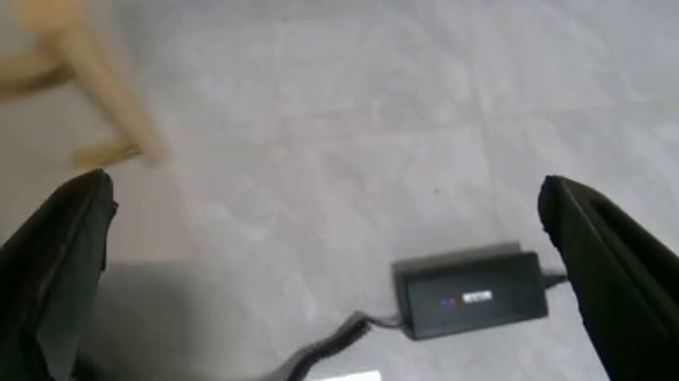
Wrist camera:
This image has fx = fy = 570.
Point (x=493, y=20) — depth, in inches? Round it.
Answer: I'd say 36 inches.
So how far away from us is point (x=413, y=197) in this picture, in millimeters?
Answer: 867 millimeters, roughly.
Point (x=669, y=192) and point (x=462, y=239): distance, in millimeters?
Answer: It comes to 358 millimeters.
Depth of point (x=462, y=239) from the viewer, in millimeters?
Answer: Somewhere near 881 millimeters.
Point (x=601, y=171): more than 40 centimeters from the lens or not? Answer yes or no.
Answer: Yes
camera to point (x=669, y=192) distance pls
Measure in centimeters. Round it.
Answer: That's 96 centimeters.
